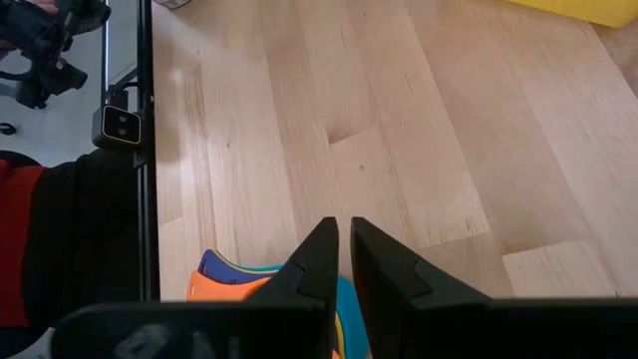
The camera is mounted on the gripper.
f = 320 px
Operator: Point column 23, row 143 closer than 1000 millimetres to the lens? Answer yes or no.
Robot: No.
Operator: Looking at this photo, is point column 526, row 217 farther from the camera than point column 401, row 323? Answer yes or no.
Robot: Yes.
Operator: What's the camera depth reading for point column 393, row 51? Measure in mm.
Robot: 262
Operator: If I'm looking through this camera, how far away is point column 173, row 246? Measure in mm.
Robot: 346
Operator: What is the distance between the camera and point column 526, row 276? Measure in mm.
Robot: 187
